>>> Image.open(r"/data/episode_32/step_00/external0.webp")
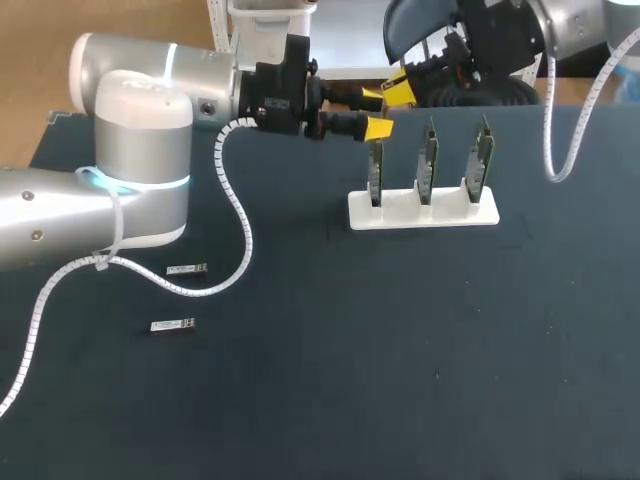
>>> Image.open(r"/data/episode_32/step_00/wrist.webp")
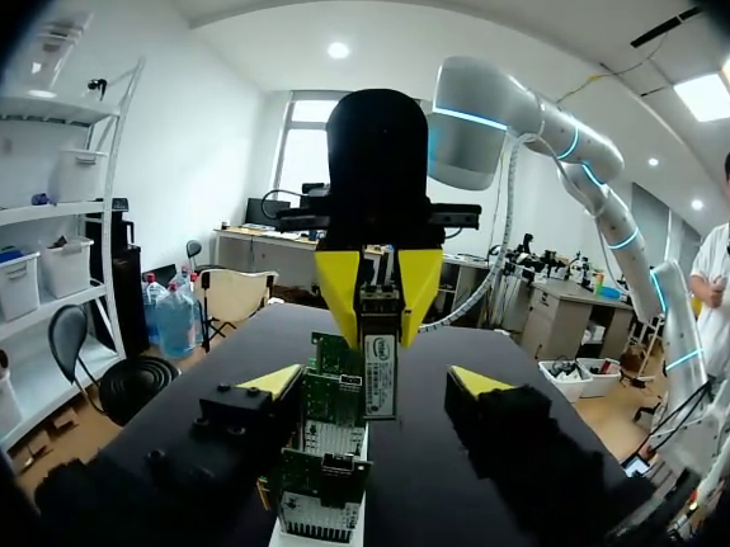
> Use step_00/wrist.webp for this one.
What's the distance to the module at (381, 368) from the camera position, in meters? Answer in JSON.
{"value_m": 0.10}
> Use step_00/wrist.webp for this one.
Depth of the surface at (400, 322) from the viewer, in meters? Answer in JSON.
{"value_m": 0.10}
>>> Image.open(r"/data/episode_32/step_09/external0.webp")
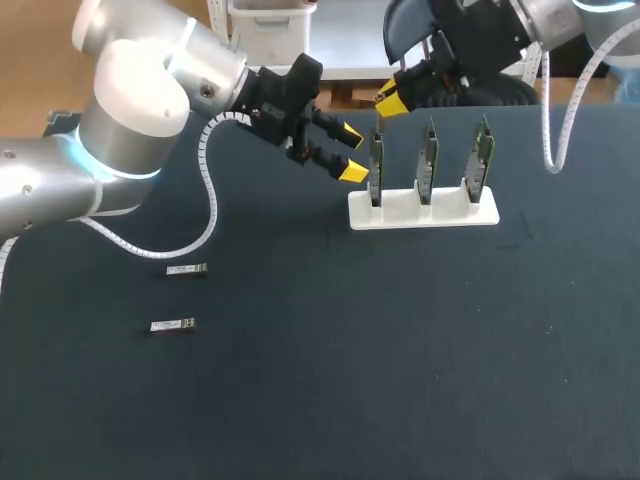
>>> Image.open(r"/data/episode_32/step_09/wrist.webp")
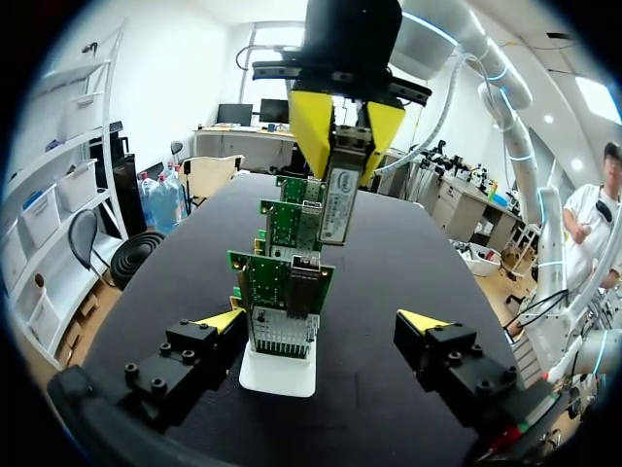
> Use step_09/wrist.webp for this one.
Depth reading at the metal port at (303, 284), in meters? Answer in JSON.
{"value_m": 0.11}
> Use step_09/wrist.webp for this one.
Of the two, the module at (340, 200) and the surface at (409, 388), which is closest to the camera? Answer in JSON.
{"value": "module at (340, 200)"}
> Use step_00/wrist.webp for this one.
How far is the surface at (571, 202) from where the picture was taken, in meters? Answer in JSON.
{"value_m": 2.48}
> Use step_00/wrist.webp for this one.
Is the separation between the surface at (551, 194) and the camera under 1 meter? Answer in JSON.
{"value": false}
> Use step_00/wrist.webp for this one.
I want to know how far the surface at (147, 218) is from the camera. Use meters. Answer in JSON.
{"value_m": 1.61}
